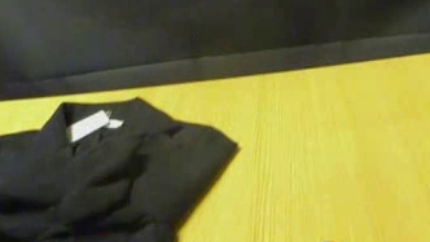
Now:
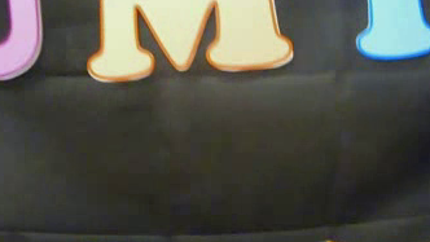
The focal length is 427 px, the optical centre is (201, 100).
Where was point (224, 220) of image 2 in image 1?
[241, 36]
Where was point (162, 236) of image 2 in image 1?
[190, 59]
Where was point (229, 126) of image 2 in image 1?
out of view
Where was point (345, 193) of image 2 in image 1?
[348, 6]
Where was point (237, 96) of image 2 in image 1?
out of view
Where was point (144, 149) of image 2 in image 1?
out of view
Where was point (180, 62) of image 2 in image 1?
out of view
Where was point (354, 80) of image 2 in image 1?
out of view
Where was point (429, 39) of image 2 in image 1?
out of view
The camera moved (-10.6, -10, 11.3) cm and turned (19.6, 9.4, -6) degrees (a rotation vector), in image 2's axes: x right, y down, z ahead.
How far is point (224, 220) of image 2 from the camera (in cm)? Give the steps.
In image 1: (241, 36)
Lens distortion: too large to triangulate
Depth by eye ≈ 77.1 cm
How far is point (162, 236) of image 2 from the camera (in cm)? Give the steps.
In image 1: (190, 59)
Lens distortion: too large to triangulate
Depth by eye ≈ 77.7 cm
